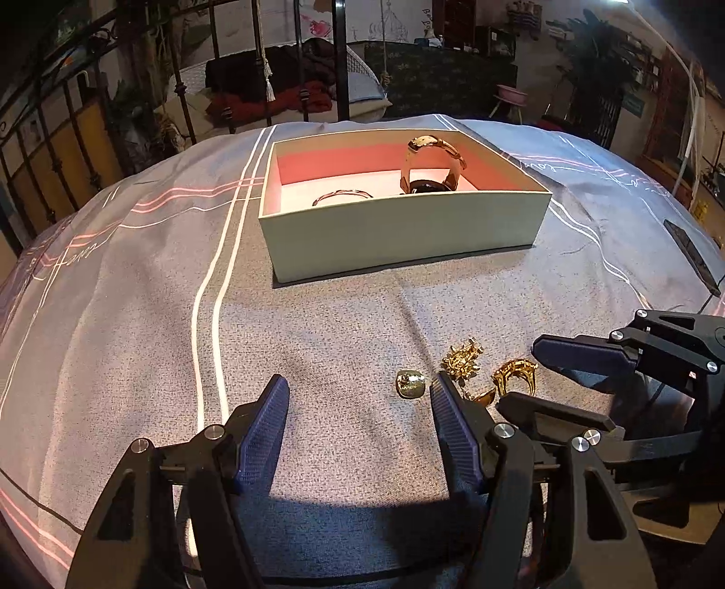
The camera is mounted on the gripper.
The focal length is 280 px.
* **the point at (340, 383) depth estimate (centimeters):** 12.2
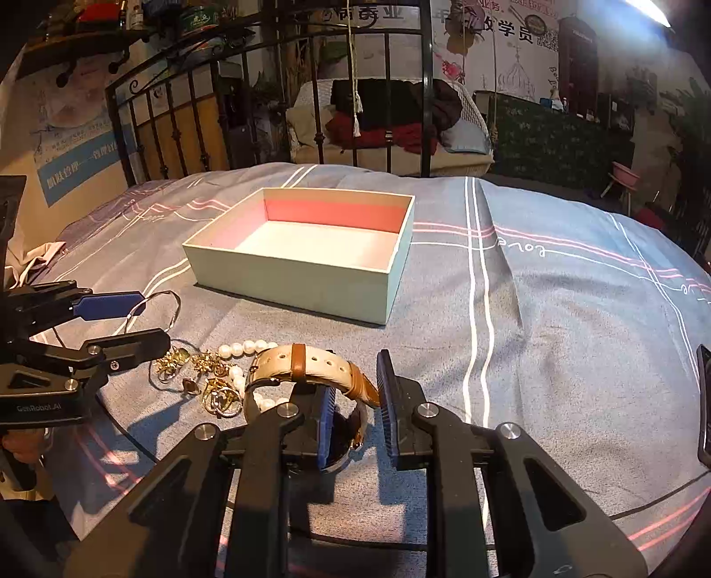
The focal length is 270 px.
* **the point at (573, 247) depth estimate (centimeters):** 26.2
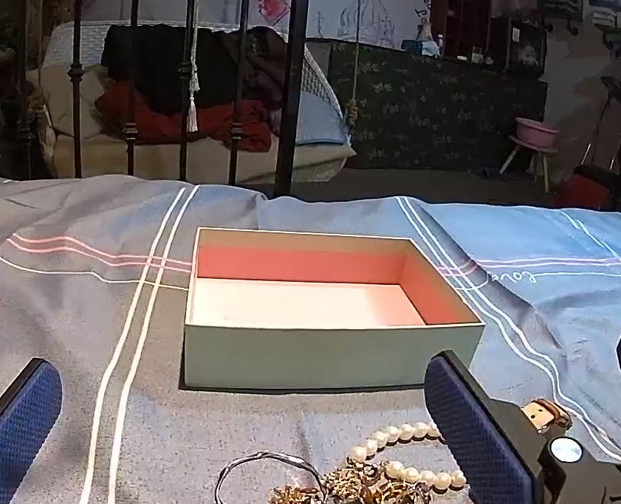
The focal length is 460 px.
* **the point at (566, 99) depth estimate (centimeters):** 287.3
